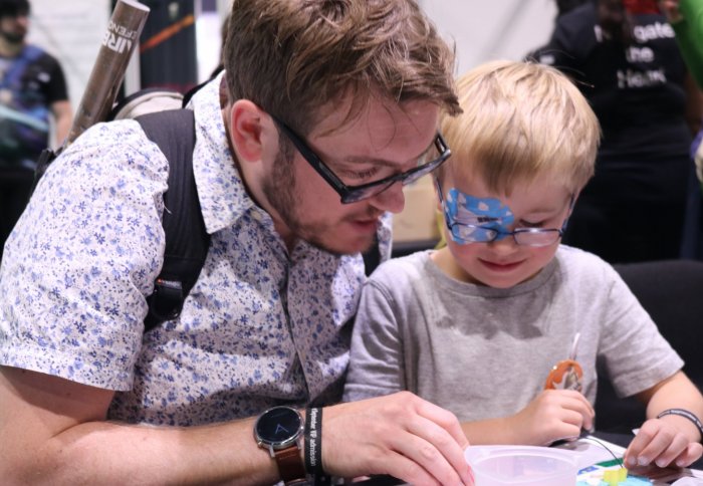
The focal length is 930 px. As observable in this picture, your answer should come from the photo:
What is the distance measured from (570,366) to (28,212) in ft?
3.00

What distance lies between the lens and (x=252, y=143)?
4.44 ft

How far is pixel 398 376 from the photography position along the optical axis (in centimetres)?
162

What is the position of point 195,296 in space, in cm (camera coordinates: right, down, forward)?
(-23, 8, 135)

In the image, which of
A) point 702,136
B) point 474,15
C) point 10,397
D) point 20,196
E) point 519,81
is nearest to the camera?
point 10,397

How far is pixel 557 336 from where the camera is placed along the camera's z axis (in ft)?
5.45

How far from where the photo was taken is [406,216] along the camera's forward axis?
11.5 ft

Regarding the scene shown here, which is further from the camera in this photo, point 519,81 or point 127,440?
point 519,81

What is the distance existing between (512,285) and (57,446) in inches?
32.6

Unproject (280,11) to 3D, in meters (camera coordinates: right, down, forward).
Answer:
(-0.10, -0.31, 1.25)

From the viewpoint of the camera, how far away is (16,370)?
120 cm

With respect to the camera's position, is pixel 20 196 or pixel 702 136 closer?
pixel 702 136

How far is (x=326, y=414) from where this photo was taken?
4.26 feet

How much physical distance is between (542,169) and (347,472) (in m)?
0.60

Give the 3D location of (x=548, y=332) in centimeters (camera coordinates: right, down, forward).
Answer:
(35, 16, 166)

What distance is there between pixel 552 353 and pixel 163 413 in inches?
27.5

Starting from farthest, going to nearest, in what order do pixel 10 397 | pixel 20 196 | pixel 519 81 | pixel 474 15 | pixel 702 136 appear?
pixel 474 15
pixel 20 196
pixel 702 136
pixel 519 81
pixel 10 397

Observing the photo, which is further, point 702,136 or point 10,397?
point 702,136

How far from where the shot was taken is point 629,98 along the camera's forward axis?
3.23m

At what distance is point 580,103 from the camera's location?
1.63 m

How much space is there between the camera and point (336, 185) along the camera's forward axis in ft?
4.27

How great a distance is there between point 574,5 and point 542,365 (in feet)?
7.60

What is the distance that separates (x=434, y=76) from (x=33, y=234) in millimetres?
581
